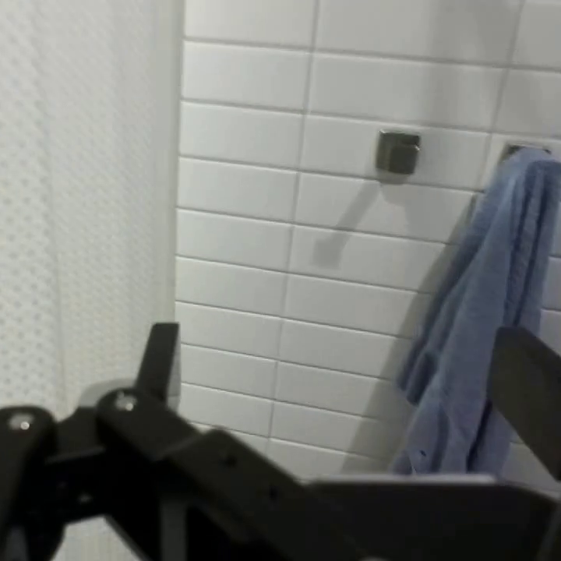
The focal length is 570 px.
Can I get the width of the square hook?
Around 61 millimeters

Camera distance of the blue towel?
Around 786 millimeters

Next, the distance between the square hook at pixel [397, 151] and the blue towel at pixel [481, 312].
Around 257 millimeters

